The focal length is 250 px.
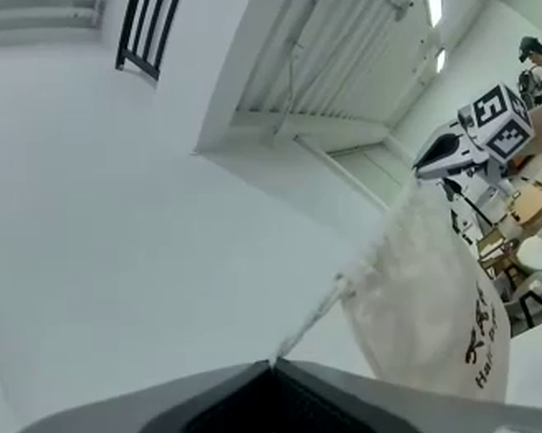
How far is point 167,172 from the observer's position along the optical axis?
1.139m

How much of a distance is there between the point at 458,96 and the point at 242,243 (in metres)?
6.529

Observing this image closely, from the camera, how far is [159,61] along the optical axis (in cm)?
155.9

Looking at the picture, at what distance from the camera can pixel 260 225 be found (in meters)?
1.157

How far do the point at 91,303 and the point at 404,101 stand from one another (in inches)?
258.76

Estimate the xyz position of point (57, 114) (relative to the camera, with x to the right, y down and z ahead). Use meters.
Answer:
(-1.165, -0.586, 1.090)

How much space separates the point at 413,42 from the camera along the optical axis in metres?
3.185

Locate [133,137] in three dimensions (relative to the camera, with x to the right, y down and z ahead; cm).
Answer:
(-73.1, -43.0, 122.3)

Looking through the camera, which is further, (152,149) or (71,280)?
(152,149)

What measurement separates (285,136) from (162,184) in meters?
1.334

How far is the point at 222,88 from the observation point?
1.167 m

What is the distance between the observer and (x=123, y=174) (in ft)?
3.291

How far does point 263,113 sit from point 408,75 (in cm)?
394.2

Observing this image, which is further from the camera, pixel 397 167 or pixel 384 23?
pixel 397 167

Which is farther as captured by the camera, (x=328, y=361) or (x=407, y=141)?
(x=407, y=141)

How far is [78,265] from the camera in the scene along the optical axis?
2.116ft

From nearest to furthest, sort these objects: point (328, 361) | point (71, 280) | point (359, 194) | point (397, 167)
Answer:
1. point (71, 280)
2. point (328, 361)
3. point (359, 194)
4. point (397, 167)

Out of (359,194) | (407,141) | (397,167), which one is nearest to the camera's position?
(359,194)

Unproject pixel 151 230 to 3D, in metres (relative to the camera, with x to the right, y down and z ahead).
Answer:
(-0.438, 0.046, 0.862)

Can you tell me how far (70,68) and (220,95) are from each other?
149.9 centimetres

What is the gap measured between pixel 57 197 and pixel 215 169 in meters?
0.769

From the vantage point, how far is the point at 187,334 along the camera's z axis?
2.149 ft

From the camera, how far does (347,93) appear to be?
3006 mm
